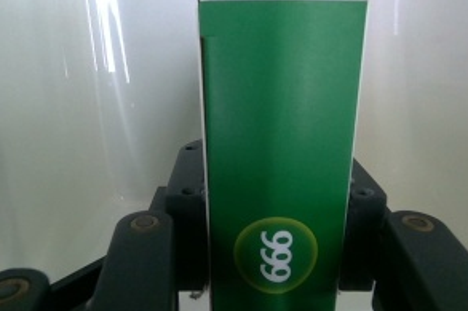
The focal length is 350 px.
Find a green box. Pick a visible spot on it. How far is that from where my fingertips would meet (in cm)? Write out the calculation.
Where the fingertips would meet: at (259, 176), depth: about 11.2 cm
Green box: at (281, 43), depth: about 6.3 cm
Forward = object depth - fingertip depth = 6.3 - 11.2 = -4.9 cm
Right of the fingertips: about 0.0 cm
Down from the fingertips: about -2.8 cm
Distance = sqrt(forward^2 + right^2 + down^2) = sqrt((-4.9)^2 + 0.0^2 + (-2.8)^2) = 5.6 cm
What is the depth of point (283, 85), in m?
0.065
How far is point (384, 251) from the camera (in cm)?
7.6
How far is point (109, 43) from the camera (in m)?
0.207
